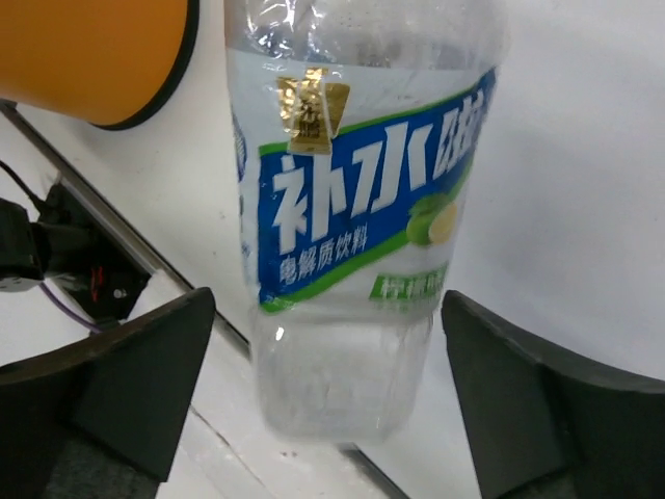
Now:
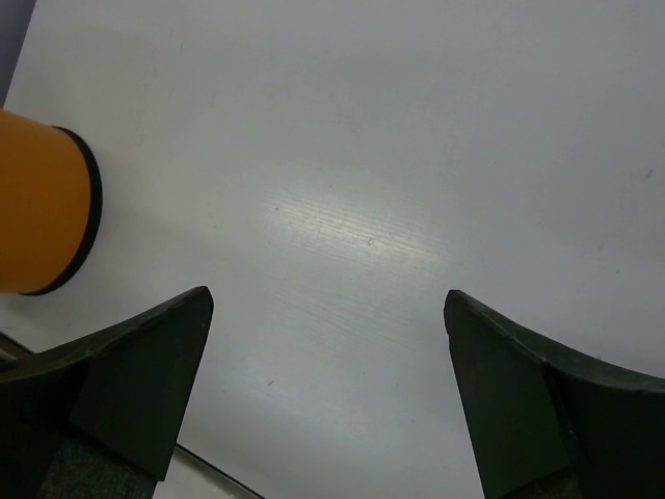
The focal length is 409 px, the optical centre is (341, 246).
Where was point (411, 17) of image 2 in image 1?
out of view
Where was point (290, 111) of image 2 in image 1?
out of view
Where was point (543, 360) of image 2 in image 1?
on the gripper
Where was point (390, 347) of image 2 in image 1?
[519, 295]
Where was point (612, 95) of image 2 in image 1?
out of view
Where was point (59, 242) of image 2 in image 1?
[143, 71]
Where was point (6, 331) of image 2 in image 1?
[74, 161]
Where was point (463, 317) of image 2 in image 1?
on the gripper
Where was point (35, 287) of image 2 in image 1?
[109, 119]
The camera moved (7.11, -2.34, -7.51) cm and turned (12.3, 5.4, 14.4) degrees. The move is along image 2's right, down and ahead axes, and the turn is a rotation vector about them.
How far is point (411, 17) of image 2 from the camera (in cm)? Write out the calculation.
In image 1: out of view, so can't triangulate
Depth: about 39.2 cm
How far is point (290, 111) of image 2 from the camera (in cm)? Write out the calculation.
In image 1: out of view, so can't triangulate
Depth: about 43.0 cm
